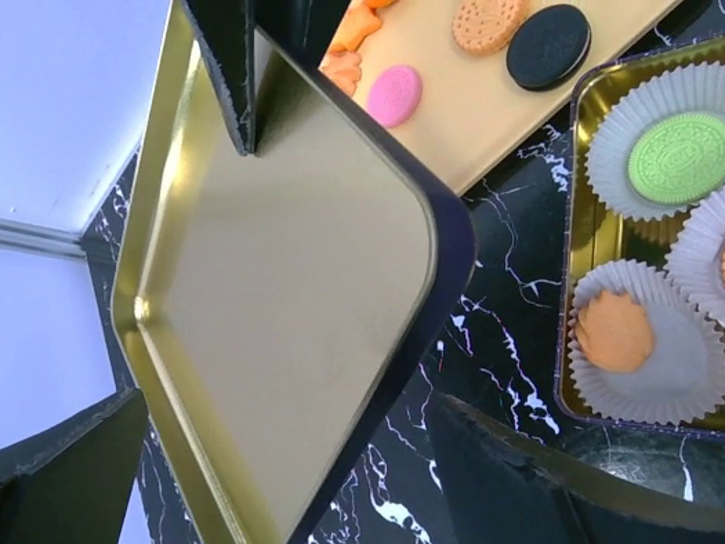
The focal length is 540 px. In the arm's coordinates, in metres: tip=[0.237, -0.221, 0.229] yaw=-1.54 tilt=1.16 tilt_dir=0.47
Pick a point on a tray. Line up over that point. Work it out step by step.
Tray: pixel (290, 276)
Where the gripper would land: (319, 406)
Error right in the image ≈ -0.011 m
Error up in the image ≈ 0.040 m
Image right, in the arm's axes = (cos(yaw), sin(yaw)) = (cos(-1.54), sin(-1.54)) = (0.031, -1.000)
Image up, in the arm's axes = (-sin(yaw), cos(yaw)) = (1.000, 0.031)
Move = error right × image right + error up × image up = -0.011 × (0.031, -1.000) + 0.040 × (1.000, 0.031) = (0.040, 0.012) m
Target = tip + move = (0.237, -0.221) + (0.040, 0.012) = (0.277, -0.209) m
Distance to move = √(0.040² + 0.012²) = 0.042 m
Lined up to begin with (within 0.02 m)? 0.042 ≥ 0.02, so no
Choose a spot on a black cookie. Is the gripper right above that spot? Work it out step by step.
Black cookie: pixel (548, 47)
Where the gripper would land: (319, 406)
Error right in the image ≈ 0.011 m
Error up in the image ≈ 0.208 m
Image right, in the arm's axes = (cos(yaw), sin(yaw)) = (cos(-1.54), sin(-1.54)) = (0.031, -1.000)
Image up, in the arm's axes = (-sin(yaw), cos(yaw)) = (1.000, 0.031)
Move = error right × image right + error up × image up = 0.011 × (0.031, -1.000) + 0.208 × (1.000, 0.031) = (0.208, -0.005) m
Target = tip + move = (0.237, -0.221) + (0.208, -0.005) = (0.445, -0.226) m
Distance to move = √(0.208² + (-0.005)²) = 0.208 m
Lined up (within 0.02 m)? 0.208 ≥ 0.02, so no
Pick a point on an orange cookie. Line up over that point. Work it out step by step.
Orange cookie: pixel (484, 24)
Where the gripper would land: (319, 406)
Error right in the image ≈ -0.028 m (measured parallel to the ground, though from here the point appears right of the landing spot)
Error up in the image ≈ 0.242 m
Image right, in the arm's axes = (cos(yaw), sin(yaw)) = (cos(-1.54), sin(-1.54)) = (0.031, -1.000)
Image up, in the arm's axes = (-sin(yaw), cos(yaw)) = (1.000, 0.031)
Move = error right × image right + error up × image up = -0.028 × (0.031, -1.000) + 0.242 × (1.000, 0.031) = (0.241, 0.036) m
Target = tip + move = (0.237, -0.221) + (0.241, 0.036) = (0.478, -0.185) m
Distance to move = √(0.241² + 0.036²) = 0.244 m
Lined up to begin with (within 0.02 m)? 0.244 ≥ 0.02, so no
